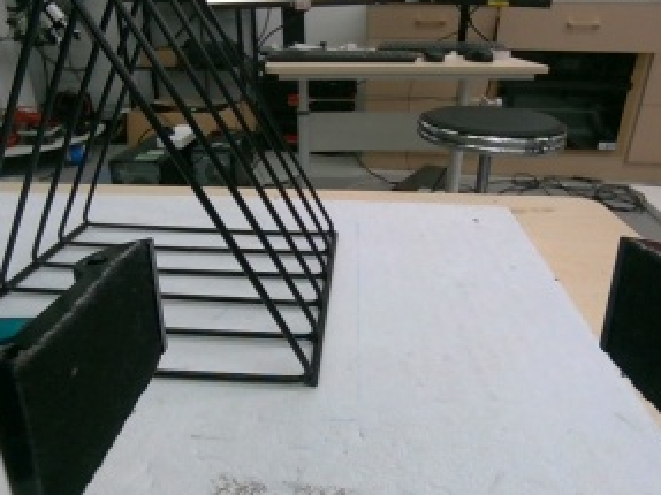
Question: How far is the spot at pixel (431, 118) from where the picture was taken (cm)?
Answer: Along the camera's viewing axis, the spot at pixel (431, 118) is 109.0 cm out.

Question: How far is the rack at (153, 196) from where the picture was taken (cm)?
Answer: Along the camera's viewing axis, the rack at (153, 196) is 43.7 cm out.

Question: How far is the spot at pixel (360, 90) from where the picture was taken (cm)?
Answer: Along the camera's viewing axis, the spot at pixel (360, 90) is 241.8 cm out.

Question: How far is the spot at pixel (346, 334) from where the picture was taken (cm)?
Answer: Along the camera's viewing axis, the spot at pixel (346, 334) is 25.9 cm out.

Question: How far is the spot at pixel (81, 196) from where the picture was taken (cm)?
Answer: Along the camera's viewing axis, the spot at pixel (81, 196) is 43.8 cm out.

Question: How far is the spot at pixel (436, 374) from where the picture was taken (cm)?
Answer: Along the camera's viewing axis, the spot at pixel (436, 374) is 23.1 cm out.

